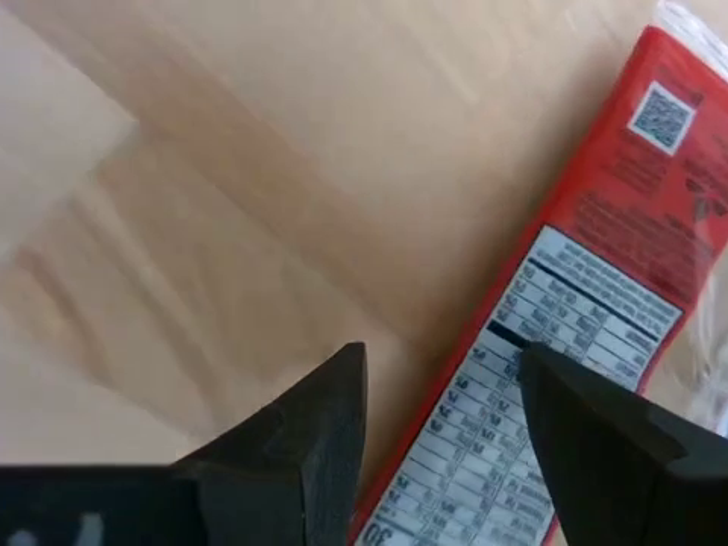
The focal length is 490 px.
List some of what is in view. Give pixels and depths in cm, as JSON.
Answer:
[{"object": "red bag", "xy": [605, 304], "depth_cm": 10.3}]

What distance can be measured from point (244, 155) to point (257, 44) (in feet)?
0.069

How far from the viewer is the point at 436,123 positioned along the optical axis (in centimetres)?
10.8

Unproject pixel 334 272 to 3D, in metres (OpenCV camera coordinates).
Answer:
(-0.006, 0.000, 0.111)

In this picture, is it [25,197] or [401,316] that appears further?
[401,316]

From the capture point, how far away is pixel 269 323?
0.110 m

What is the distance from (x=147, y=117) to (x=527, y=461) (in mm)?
106

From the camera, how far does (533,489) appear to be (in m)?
0.109

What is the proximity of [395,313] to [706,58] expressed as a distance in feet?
0.295

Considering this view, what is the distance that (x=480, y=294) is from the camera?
0.398 ft

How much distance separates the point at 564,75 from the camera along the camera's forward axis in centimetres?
11.3

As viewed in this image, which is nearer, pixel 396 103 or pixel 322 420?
pixel 322 420

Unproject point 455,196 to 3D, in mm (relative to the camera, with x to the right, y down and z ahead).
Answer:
(22, -18, 114)

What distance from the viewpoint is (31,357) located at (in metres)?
0.101

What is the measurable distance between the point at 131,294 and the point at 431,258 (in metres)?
0.065

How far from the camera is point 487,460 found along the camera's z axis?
0.349 feet

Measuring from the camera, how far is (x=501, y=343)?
0.341ft

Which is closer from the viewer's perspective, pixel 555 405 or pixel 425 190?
pixel 555 405
